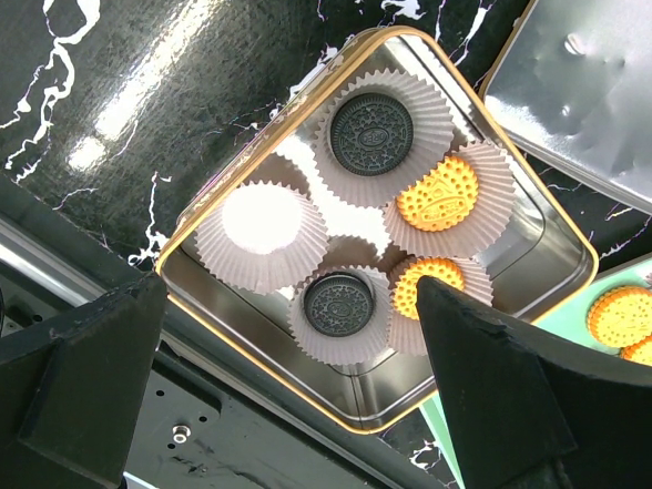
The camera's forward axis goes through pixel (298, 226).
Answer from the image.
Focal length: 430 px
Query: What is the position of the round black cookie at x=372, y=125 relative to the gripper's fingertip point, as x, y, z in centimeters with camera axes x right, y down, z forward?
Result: (4.2, -7.4, 8.6)
